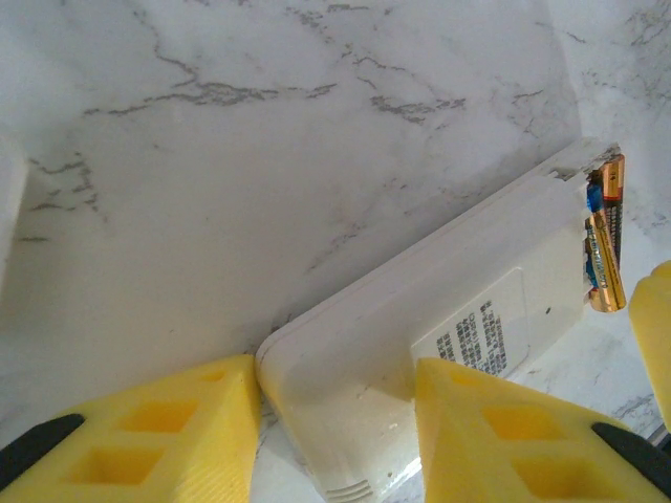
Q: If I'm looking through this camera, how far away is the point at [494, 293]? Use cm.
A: 9.9 centimetres from the camera.
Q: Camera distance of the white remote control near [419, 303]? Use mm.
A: Estimated at 90 millimetres.
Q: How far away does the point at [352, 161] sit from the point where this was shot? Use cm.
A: Approximately 9.4 centimetres.
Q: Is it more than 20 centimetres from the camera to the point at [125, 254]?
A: no
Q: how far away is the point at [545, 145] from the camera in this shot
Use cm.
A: The camera is 12.7 centimetres from the point at [545, 145].
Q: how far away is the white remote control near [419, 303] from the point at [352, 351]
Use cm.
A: Looks like 1.9 centimetres.
